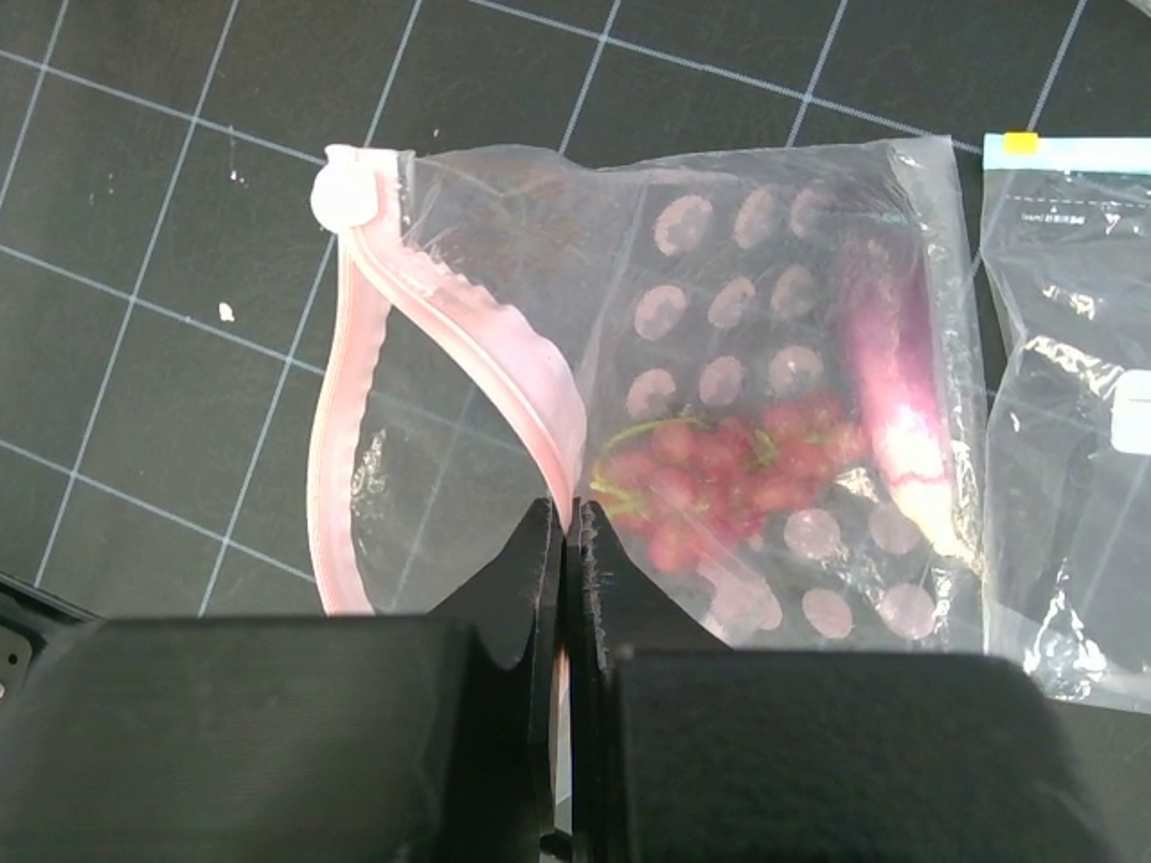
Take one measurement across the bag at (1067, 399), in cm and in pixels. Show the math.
Physical size ≈ 26.4 cm
Opposite edges: (1067, 139), (1067, 698)
Apparent size = 698 - 139 = 559 px
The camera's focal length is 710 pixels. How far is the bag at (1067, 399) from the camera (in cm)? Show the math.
Distance = focal length × physical size / apparent size = 710 × 26.4 / 559 = 33.5 cm
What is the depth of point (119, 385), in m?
0.402
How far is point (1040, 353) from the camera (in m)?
0.331
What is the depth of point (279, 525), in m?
0.388
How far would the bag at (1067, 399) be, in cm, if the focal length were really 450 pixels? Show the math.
Distance = focal length × physical size / apparent size = 450 × 26.4 / 559 = 21.3 cm
